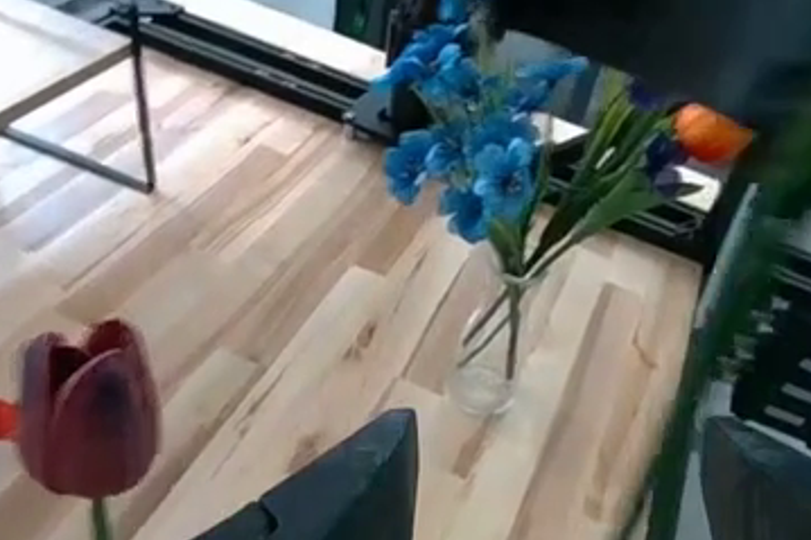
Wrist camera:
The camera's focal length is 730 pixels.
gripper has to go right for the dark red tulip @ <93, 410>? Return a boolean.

false

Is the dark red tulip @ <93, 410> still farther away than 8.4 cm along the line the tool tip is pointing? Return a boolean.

false

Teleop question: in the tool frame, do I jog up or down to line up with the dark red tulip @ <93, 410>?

down

